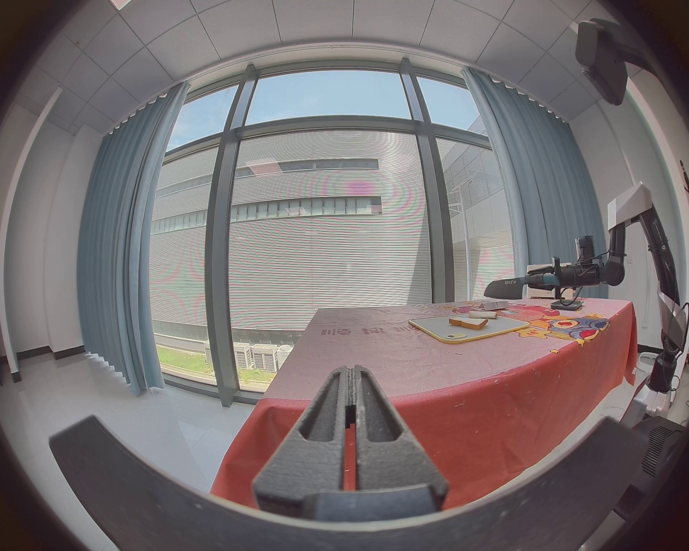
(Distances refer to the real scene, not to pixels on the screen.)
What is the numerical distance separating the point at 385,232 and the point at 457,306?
0.73 m

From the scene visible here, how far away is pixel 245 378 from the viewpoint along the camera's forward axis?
1.23 metres

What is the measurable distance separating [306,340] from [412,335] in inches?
8.49

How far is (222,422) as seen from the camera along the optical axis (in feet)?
2.88

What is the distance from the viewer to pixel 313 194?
123.2cm

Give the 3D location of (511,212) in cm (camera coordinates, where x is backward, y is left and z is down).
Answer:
(-100.8, -116.8, -42.6)

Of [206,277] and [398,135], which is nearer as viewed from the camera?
[206,277]

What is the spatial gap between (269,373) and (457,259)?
1602mm

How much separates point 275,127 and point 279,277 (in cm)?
116.9

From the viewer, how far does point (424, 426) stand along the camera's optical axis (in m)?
0.14

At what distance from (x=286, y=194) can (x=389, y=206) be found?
0.73 metres

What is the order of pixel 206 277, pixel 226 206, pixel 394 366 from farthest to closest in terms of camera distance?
pixel 226 206 > pixel 206 277 > pixel 394 366

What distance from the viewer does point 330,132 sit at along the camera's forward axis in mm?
1235

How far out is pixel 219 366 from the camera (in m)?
1.04

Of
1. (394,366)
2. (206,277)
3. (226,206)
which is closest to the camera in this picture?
(394,366)

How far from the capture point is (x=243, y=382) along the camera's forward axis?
1.23 metres

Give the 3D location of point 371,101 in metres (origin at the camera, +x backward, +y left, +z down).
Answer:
(-1.232, -0.218, -1.468)

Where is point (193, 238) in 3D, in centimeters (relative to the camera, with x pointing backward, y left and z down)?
(-117.0, 116.3, -27.0)

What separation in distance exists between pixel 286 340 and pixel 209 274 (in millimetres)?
674

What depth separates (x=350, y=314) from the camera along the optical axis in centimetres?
62.1

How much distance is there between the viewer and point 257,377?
1233 mm

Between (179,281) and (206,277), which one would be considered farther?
(179,281)
